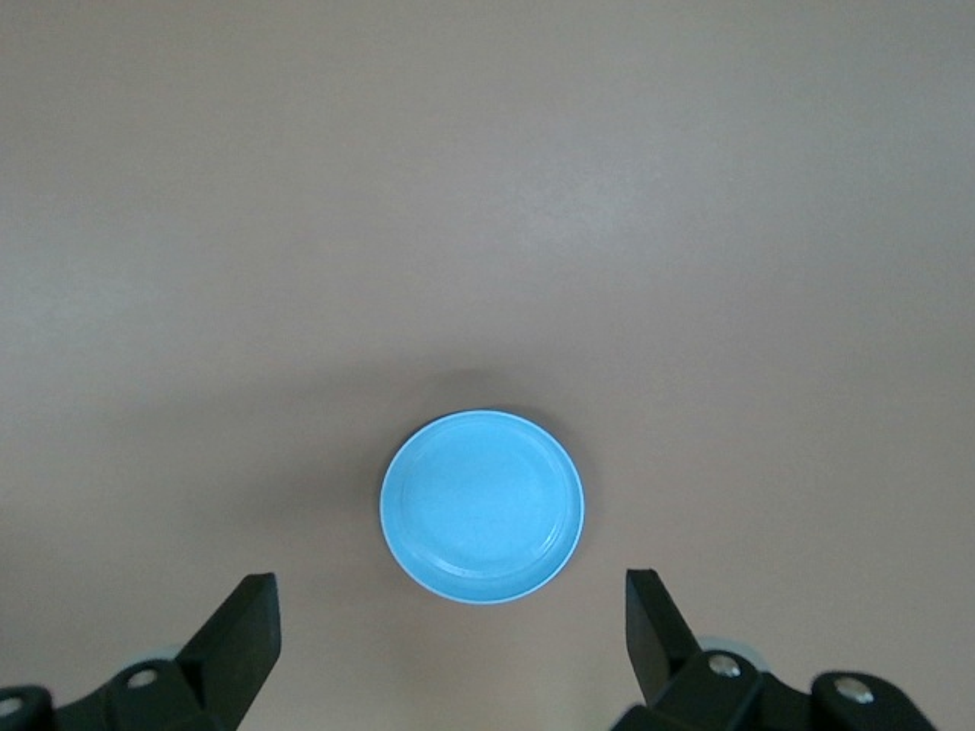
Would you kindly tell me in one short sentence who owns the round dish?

I'm sorry, but the photo can't show who owns it.

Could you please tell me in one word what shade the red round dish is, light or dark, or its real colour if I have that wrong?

Blue

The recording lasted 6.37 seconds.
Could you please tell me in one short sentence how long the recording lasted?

The recording lasted 6.37 seconds.

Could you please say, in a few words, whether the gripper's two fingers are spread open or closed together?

Spread open

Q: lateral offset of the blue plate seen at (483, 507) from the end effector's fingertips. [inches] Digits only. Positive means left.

-0.3

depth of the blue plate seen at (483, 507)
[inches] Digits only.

23.2

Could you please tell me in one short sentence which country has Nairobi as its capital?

Nairobi is the capital of Kenya.

